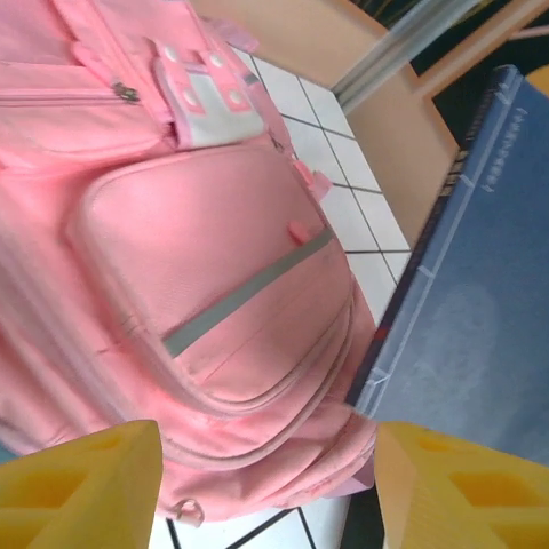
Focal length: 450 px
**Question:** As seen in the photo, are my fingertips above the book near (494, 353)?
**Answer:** No.

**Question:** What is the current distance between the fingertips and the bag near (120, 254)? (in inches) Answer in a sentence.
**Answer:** It's 5.6 inches.

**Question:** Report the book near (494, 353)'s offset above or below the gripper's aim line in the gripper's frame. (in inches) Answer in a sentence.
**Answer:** Move the gripper 1.9 inches down.

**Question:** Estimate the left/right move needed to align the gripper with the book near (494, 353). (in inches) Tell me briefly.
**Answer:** Something like 4.0 inches right.

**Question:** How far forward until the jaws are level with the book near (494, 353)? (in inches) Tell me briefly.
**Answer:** About 3.8 inches along the axis.

